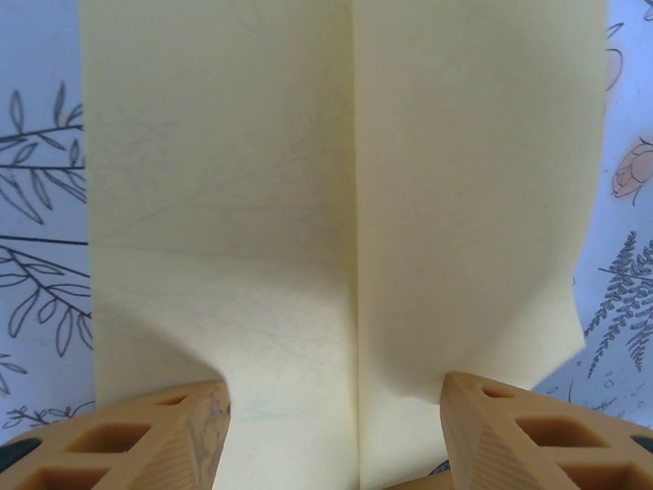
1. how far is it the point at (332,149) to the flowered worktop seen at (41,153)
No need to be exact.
Roughly 2 inches in a straight line.
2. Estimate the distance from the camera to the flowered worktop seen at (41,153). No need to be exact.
2 inches, roughly.
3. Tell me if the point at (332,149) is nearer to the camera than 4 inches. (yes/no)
Yes.
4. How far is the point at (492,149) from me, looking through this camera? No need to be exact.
4 inches.
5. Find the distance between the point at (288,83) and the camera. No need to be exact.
3 inches or so.
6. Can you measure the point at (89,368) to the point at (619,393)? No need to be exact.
Somewhere around 9 inches.
